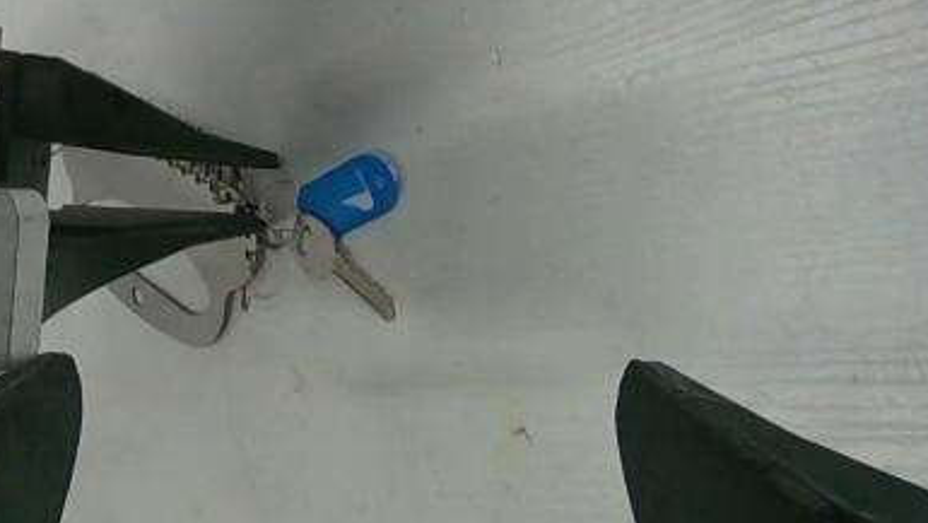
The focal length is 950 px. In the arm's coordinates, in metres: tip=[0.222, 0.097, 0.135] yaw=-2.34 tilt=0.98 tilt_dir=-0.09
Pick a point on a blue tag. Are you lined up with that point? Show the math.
Blue tag: at (357, 191)
Where the gripper would land if lowered straight down: (719, 263)
Error right in the image ≈ -0.124 m
Error up in the image ≈ 0.011 m
Image right, in the arm's axes = (cos(yaw), sin(yaw)) = (cos(-2.34), sin(-2.34)) = (-0.696, -0.718)
Image up, in the arm's axes = (-sin(yaw), cos(yaw)) = (0.718, -0.696)
Move = error right × image right + error up × image up = -0.124 × (-0.696, -0.718) + 0.011 × (0.718, -0.696) = (0.094, 0.081) m
Goal = tip + move = (0.222, 0.097) + (0.094, 0.081) = (0.316, 0.178) m
Length of the move = √(0.094² + 0.081²) = 0.124 m
Lined up (within 0.02 m)? 0.124 ≥ 0.02, so no
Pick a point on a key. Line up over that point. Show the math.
Key: at (319, 251)
Where the gripper would land if lowered straight down: (719, 263)
Error right in the image ≈ -0.148 m
Error up in the image ≈ -0.014 m
Image right, in the arm's axes = (cos(yaw), sin(yaw)) = (cos(-2.34), sin(-2.34)) = (-0.696, -0.718)
Image up, in the arm's axes = (-sin(yaw), cos(yaw)) = (0.718, -0.696)
Move = error right × image right + error up × image up = -0.148 × (-0.696, -0.718) + (-0.014) × (0.718, -0.696) = (0.093, 0.116) m
Goal = tip + move = (0.222, 0.097) + (0.093, 0.116) = (0.315, 0.213) m
Length of the move = √(0.093² + 0.116²) = 0.149 m
Lined up before moving (within 0.02 m)? 0.149 ≥ 0.02, so no
